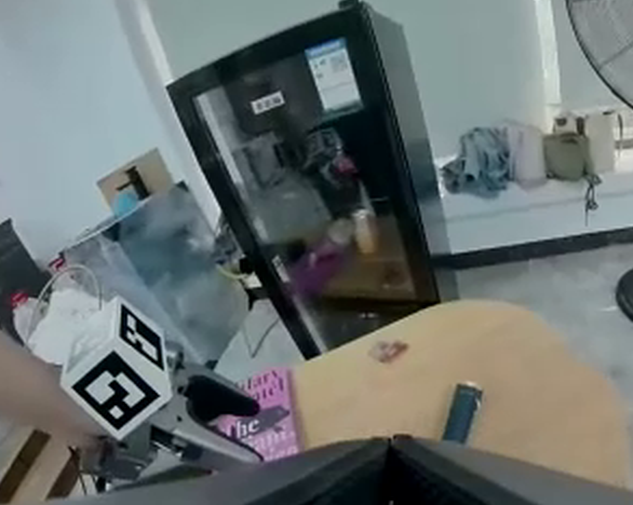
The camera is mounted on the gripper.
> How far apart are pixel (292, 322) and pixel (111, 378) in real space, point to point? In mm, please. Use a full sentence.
Measured in 3D, the distance from pixel (292, 322) to pixel (111, 378) is 608 mm.
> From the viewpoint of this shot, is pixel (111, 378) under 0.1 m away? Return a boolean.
false
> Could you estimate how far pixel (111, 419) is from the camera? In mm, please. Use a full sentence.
The estimated depth of pixel (111, 419) from the camera is 231 mm.
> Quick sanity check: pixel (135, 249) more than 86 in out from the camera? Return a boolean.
false
